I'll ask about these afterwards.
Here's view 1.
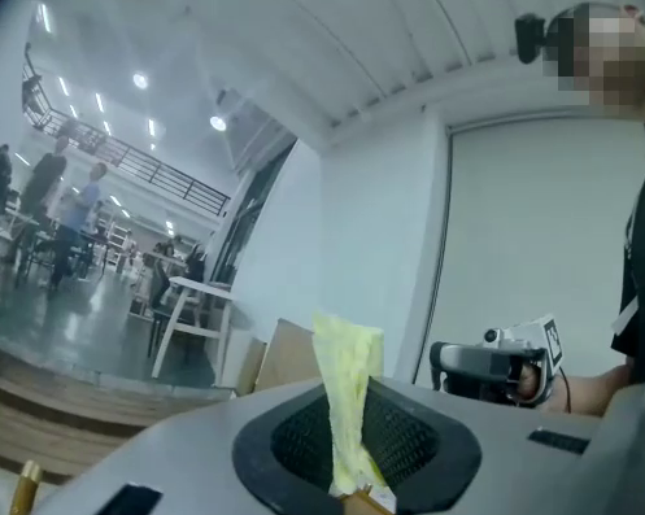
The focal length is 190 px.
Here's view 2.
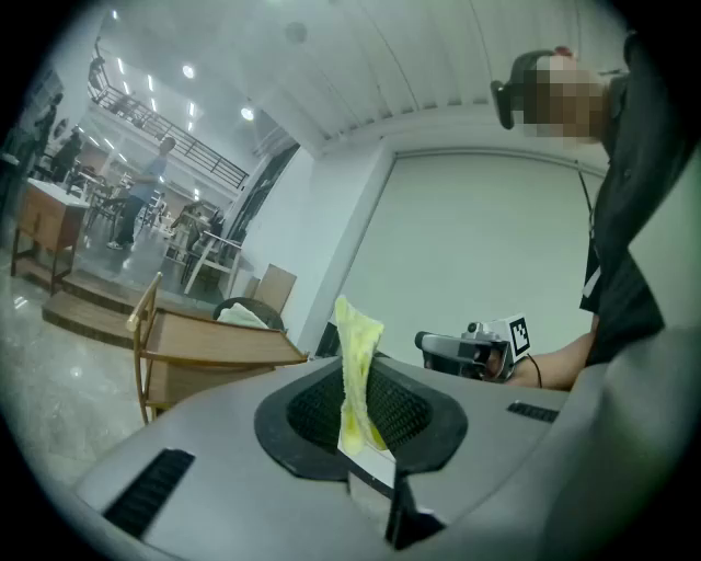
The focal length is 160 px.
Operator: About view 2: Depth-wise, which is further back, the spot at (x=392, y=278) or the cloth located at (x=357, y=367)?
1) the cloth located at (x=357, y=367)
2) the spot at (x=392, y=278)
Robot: 2)
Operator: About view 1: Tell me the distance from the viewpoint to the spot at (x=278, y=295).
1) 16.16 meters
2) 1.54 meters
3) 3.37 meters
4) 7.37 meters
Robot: 2)
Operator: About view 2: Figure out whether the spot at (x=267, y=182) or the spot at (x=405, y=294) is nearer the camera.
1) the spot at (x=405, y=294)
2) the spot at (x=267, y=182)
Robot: 1)
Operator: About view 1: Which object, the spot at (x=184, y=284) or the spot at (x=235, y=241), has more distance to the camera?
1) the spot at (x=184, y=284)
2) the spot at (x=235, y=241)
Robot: 2)
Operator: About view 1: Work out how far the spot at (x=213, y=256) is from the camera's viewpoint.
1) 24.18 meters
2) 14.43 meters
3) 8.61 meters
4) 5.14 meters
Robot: 4)
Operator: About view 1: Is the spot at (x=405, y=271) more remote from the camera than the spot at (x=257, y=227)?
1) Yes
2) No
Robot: 2)
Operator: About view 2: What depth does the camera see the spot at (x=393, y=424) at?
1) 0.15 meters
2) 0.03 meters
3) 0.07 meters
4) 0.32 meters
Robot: 3)
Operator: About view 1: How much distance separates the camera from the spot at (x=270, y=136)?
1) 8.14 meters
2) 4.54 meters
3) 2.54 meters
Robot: 2)
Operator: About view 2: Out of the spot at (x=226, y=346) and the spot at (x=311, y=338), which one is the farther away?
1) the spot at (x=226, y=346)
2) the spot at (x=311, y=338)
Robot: 2)
